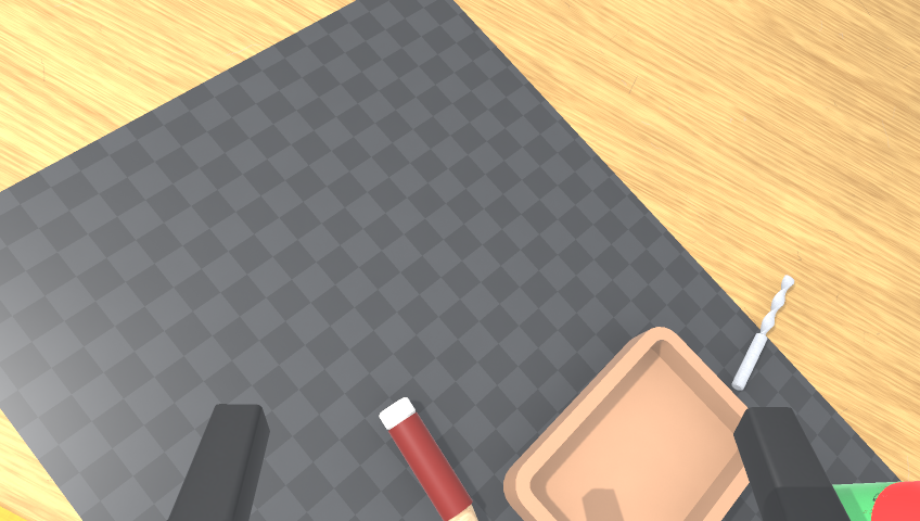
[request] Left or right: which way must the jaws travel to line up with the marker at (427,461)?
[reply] left
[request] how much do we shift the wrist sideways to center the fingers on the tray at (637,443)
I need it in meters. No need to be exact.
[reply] 0.09 right
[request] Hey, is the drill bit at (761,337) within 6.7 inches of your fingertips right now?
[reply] No.
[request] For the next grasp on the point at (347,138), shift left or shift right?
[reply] left
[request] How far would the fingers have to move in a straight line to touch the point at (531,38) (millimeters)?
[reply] 361
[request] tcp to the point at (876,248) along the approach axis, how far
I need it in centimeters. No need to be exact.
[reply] 26
